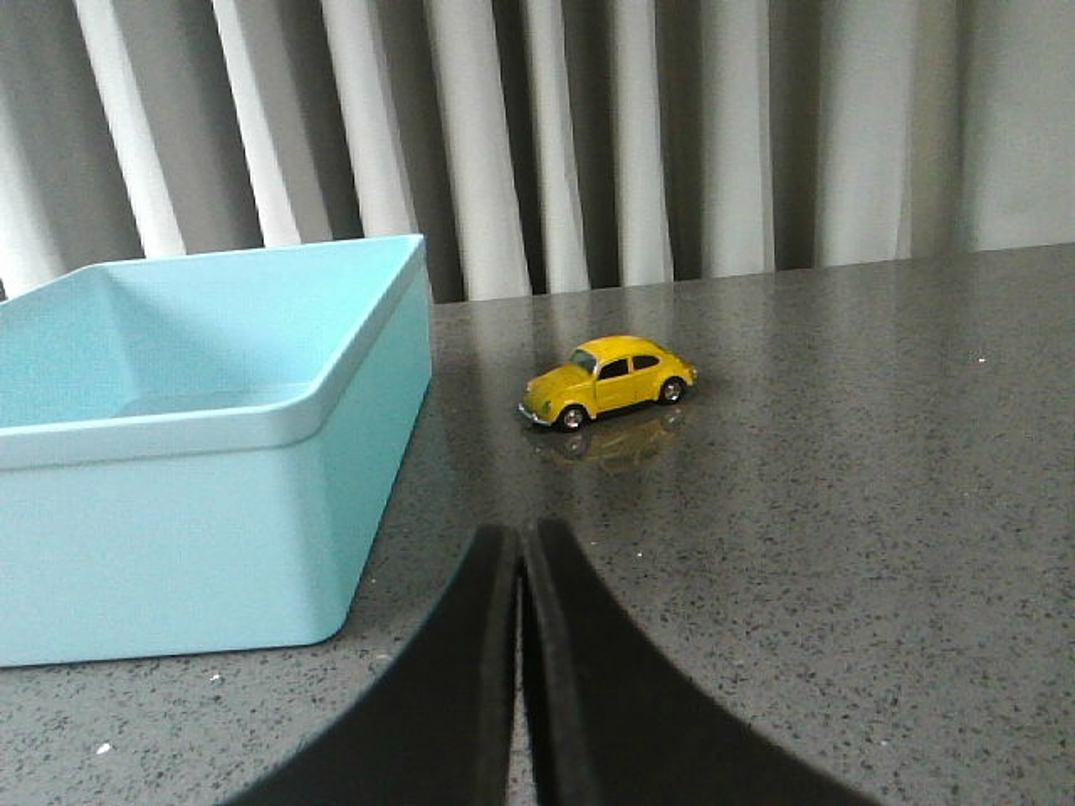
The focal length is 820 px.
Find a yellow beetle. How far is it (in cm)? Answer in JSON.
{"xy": [610, 373], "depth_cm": 49.0}
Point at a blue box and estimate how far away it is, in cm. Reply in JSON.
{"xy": [131, 390], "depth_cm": 58.3}
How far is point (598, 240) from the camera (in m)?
0.791
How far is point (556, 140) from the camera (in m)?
0.746
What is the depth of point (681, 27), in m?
0.718
